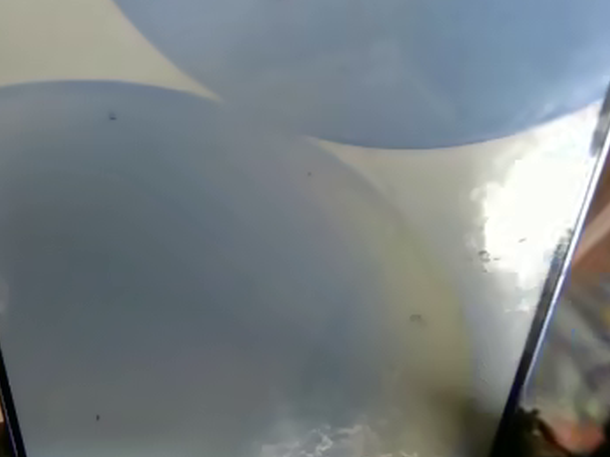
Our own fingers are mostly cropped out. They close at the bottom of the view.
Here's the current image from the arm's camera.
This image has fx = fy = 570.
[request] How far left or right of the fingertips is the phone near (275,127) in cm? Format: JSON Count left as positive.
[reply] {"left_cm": -0.5}
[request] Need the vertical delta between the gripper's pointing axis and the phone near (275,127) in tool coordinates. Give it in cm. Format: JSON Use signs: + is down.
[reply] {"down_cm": -5.6}
